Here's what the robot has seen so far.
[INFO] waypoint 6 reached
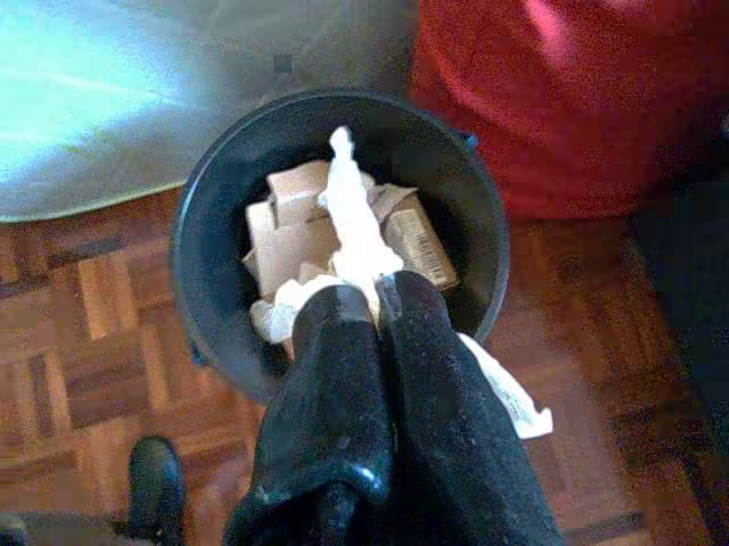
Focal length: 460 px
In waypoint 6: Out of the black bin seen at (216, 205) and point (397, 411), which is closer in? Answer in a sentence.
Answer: Point (397, 411) sits closer.
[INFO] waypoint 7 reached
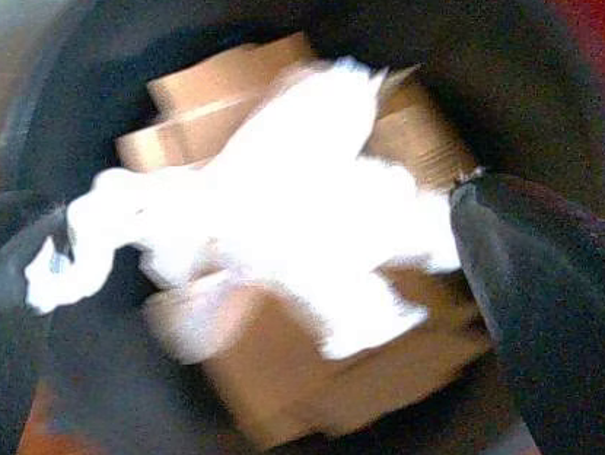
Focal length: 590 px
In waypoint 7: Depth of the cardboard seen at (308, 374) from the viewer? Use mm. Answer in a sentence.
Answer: The cardboard seen at (308, 374) sits about 372 millimeters away.
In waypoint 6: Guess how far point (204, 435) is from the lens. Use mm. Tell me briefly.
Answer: Roughly 656 millimeters.
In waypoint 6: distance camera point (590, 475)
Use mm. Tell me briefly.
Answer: Looks like 646 millimeters.
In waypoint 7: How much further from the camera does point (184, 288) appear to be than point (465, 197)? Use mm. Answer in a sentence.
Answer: My estimate is 281 millimeters.
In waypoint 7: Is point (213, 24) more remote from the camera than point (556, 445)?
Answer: Yes
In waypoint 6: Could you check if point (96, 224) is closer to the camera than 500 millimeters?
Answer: No
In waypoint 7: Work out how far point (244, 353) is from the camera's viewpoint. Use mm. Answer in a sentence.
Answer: Its depth is about 383 millimeters.
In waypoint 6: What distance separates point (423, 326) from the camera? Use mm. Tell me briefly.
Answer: About 73 millimeters from the camera.
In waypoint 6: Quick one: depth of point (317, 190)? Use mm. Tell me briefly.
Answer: Somewhere near 521 millimeters.
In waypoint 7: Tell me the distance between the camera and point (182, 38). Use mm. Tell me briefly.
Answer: Estimated at 337 millimeters.
